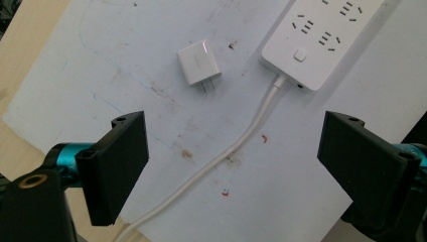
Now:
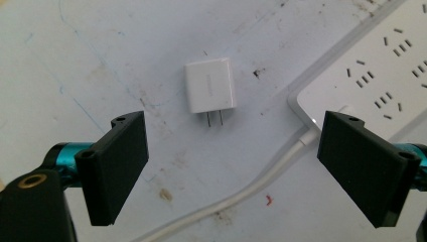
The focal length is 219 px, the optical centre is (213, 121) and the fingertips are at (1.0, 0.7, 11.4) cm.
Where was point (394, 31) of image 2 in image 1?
out of view
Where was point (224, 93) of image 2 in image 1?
[209, 64]
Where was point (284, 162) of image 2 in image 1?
[267, 105]
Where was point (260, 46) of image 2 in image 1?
[228, 26]
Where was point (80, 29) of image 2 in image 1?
[98, 50]
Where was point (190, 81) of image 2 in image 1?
[183, 64]
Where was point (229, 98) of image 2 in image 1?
[213, 67]
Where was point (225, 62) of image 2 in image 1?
[204, 42]
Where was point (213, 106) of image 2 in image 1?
[203, 76]
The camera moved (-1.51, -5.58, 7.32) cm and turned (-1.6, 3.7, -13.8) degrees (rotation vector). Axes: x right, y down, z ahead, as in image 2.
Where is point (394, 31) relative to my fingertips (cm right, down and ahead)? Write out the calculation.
Match in image 1: out of view, so can't triangulate
Depth ≈ 19.5 cm
Right of the camera = (x − centre x) × depth / focal length = (394 − 213) × 19.5 / 219 = 16.1 cm
Down from the camera = (y − centre y) × depth / focal length = (31 − 121) × 19.5 / 219 = -8.0 cm
Offset = (right, down, depth) − fingertips = (16.1, -8.0, 19.5) − (1.0, 0.7, 11.4) = (15.1, -8.7, 8.1) cm
Would closing now pinch that exact spot? no
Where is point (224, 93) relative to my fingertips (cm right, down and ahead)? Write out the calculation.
Match in image 1: (209, 64)
Lens distortion: small
Corrected for the turn = (209, 64) rotated by (1.6, -3.7, 13.8) degrees = (209, 56)
Shift in y = 56 − 93 = -37 px
Pixels from centre = 56 − 121 = -65 px
Depth = (focal length × move down − pixels from centre × move ahead) / shift = (219 × (-5.58) − (-65) × 7.32) / (-37) = (-1222.02 − (-475.8)) / (-37) = -746.22 / (-37) = 20.2 cm
Right of the camera = (x − centre x) × depth / focal length = (224 − 213) × 20.2 / 219 = 1.0 cm
Down from the camera = (y − centre y) × depth / focal length = (93 − 121) × 20.2 / 219 = -2.6 cm
Offset = (right, down, depth) − fingertips = (1.0, -2.6, 20.2) − (1.0, 0.7, 11.4) = (0.0, -3.3, 8.8) cm
Would closing now pinch that exact spot? no
